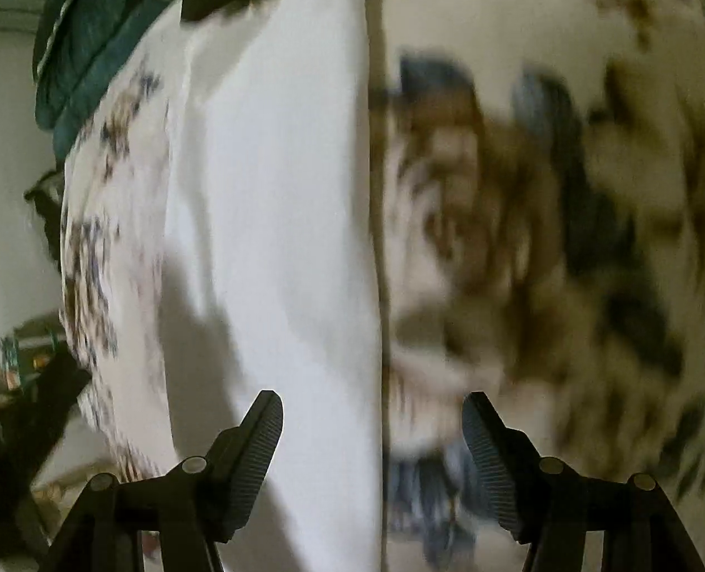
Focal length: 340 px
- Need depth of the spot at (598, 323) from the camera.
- ~9.3cm
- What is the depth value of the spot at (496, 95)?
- ~10.8cm
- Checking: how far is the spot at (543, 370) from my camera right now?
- ~10.4cm
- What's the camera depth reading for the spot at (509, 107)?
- ~10.6cm
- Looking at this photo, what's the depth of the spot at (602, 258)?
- ~9.2cm
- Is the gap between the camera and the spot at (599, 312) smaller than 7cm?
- no
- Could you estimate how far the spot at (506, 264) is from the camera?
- ~11.2cm
